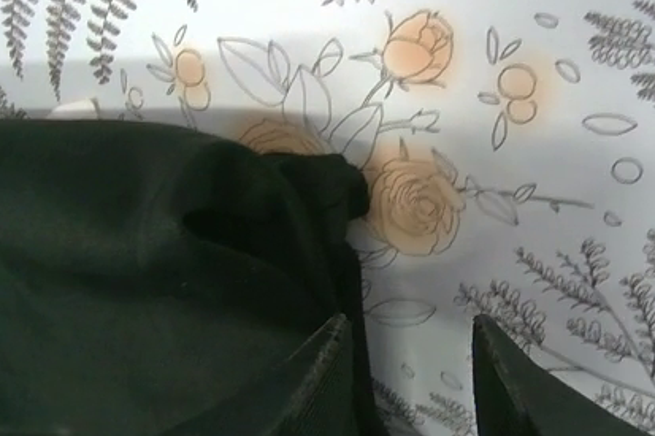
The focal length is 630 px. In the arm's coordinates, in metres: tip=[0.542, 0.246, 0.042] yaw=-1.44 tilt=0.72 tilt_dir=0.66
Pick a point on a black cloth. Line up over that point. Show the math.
Black cloth: pixel (114, 276)
Going straight down, the gripper lands at: (444, 299)
Error right in the picture ≈ -0.083 m
Error up in the picture ≈ 0.005 m
Picture right, in the arm's axes = (cos(yaw), sin(yaw)) = (cos(-1.44), sin(-1.44)) = (0.130, -0.991)
Picture up, in the arm's axes = (-sin(yaw), cos(yaw)) = (0.991, 0.130)
Move = error right × picture right + error up × picture up = -0.083 × (0.130, -0.991) + 0.005 × (0.991, 0.130) = (-0.006, 0.083) m
Goal = tip + move = (0.542, 0.246) + (-0.006, 0.083) = (0.536, 0.329) m
Distance to move = √((-0.006)² + 0.083²) = 0.083 m
Lined up to begin with (within 0.02 m)? 0.083 ≥ 0.02, so no
